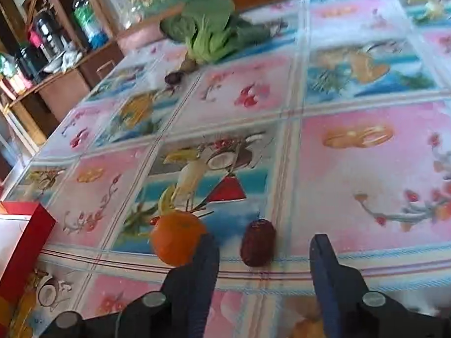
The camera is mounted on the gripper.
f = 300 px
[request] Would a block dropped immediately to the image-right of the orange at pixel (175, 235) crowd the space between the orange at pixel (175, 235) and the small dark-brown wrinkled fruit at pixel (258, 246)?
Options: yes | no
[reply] yes
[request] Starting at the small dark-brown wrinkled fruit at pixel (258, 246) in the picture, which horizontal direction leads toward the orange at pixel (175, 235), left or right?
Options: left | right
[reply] left
